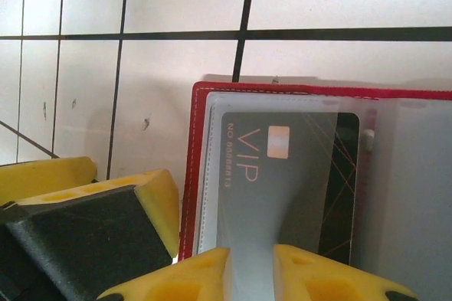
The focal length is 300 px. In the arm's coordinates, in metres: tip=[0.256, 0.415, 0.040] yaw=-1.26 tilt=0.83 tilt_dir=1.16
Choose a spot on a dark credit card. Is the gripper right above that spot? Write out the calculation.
Dark credit card: at (268, 169)
Going straight down, the gripper lands at: (296, 243)
Gap right in the picture ≈ -0.002 m
Gap up in the picture ≈ 0.028 m
Picture right, in the arm's axes = (cos(yaw), sin(yaw)) = (cos(-1.26), sin(-1.26)) = (0.306, -0.952)
Picture up, in the arm's axes = (-sin(yaw), cos(yaw)) = (0.952, 0.306)
Move = gap right × picture right + gap up × picture up = -0.002 × (0.306, -0.952) + 0.028 × (0.952, 0.306) = (0.026, 0.010) m
Goal = tip + move = (0.256, 0.415) + (0.026, 0.010) = (0.282, 0.425) m
Length of the move = √(0.026² + 0.010²) = 0.028 m
Lined up (within 0.02 m)? 0.028 ≥ 0.02, so no
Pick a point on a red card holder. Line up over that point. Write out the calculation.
Red card holder: at (197, 161)
Going straight down, the gripper lands at: (296, 243)
Gap right in the picture ≈ -0.045 m
Gap up in the picture ≈ 0.031 m
Picture right, in the arm's axes = (cos(yaw), sin(yaw)) = (cos(-1.26), sin(-1.26)) = (0.306, -0.952)
Picture up, in the arm's axes = (-sin(yaw), cos(yaw)) = (0.952, 0.306)
Move = gap right × picture right + gap up × picture up = -0.045 × (0.306, -0.952) + 0.031 × (0.952, 0.306) = (0.016, 0.052) m
Goal = tip + move = (0.256, 0.415) + (0.016, 0.052) = (0.272, 0.467) m
Length of the move = √(0.016² + 0.052²) = 0.054 m
Lined up already (within 0.02 m)? 0.054 ≥ 0.02, so no
